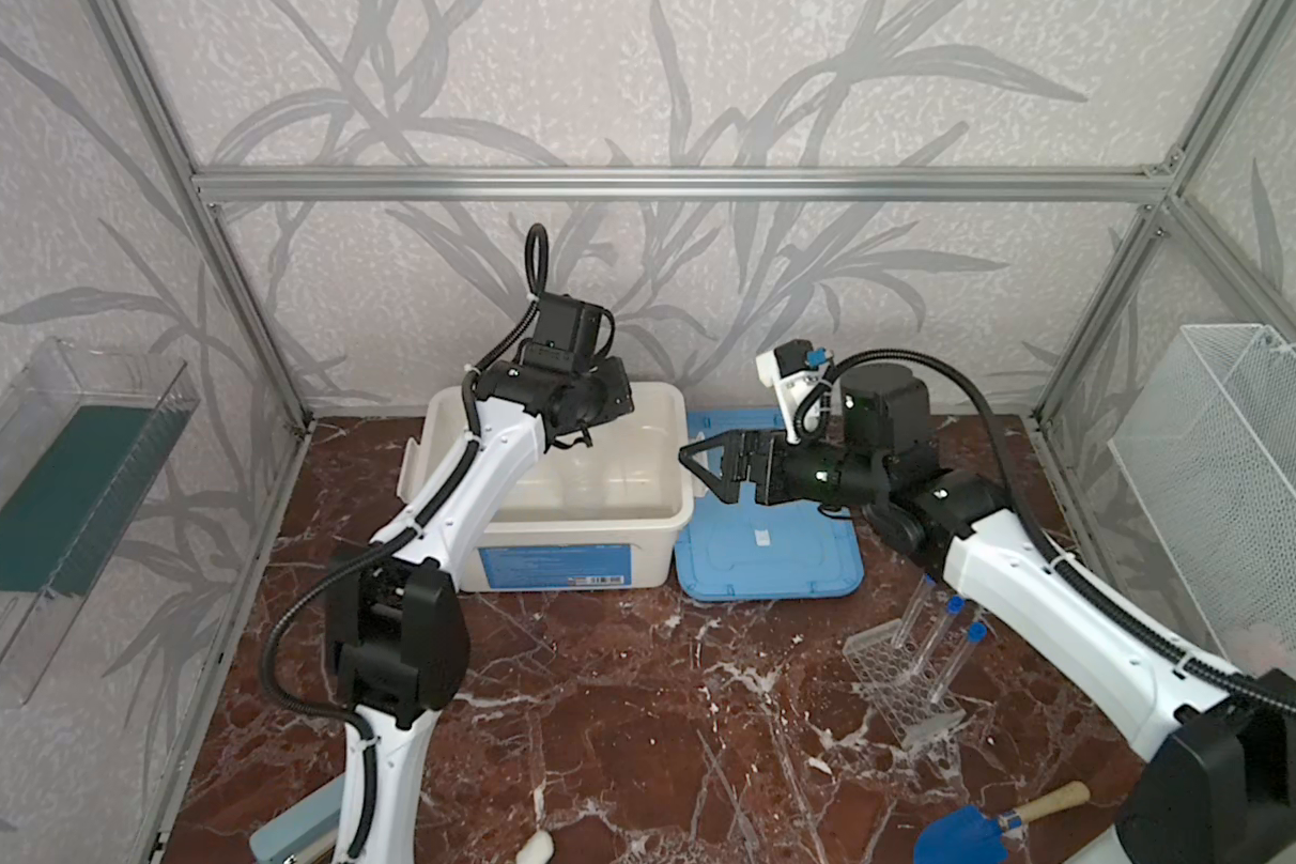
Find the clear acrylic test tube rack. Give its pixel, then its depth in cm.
(890, 662), 94.4 cm
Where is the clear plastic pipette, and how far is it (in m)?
(746, 826), 0.840 m
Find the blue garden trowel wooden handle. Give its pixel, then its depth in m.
(962, 842), 0.841 m
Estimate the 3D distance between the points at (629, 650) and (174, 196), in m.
0.780
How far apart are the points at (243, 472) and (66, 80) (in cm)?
52.2
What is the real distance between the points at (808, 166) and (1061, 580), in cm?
64.6
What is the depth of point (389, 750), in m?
0.599
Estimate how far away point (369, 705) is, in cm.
60.3
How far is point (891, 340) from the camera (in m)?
1.197
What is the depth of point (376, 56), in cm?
87.2
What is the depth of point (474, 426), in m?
0.655
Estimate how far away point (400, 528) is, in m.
0.579
